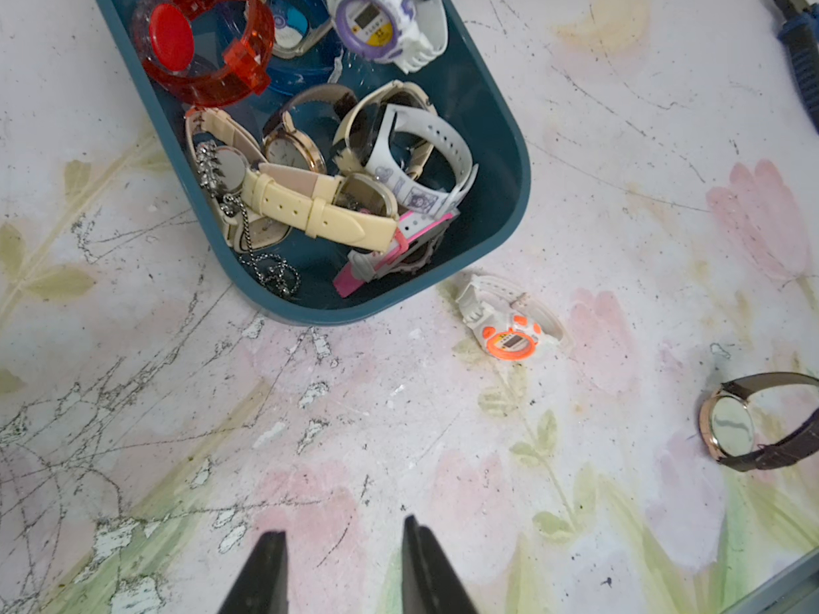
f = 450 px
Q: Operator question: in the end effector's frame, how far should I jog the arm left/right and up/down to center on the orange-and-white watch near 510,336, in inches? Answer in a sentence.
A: To line the gripper up with the orange-and-white watch near 510,336 in its own frame, it should move 3.6 inches right and 1.6 inches down.
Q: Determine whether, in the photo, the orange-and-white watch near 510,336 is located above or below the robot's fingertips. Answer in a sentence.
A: In the photo, the orange-and-white watch near 510,336 is above the robot's fingertips.
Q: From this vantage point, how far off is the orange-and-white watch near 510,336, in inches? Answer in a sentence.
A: Along the camera's viewing axis, the orange-and-white watch near 510,336 is 9.9 inches out.
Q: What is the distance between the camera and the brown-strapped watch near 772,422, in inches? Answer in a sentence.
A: The z-distance from the camera to the brown-strapped watch near 772,422 is 12.6 inches.
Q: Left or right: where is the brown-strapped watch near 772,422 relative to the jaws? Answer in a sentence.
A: To bring the tool in line with the brown-strapped watch near 772,422, nudge it right.
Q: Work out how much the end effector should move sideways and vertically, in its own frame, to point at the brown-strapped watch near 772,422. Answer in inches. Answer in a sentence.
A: The in-plane displacement from the gripper axis to the brown-strapped watch near 772,422 amounts to 12.0 inches right and 5.0 inches down.
